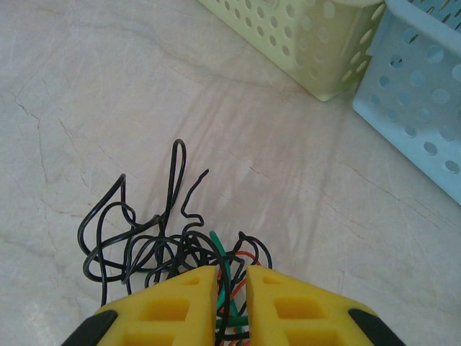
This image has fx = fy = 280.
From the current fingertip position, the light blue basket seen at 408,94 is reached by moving 3.9 inches to the right, 1.7 inches up and 3.6 inches forward.
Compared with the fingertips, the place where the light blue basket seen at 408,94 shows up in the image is higher.
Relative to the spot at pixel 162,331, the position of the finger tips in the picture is higher.
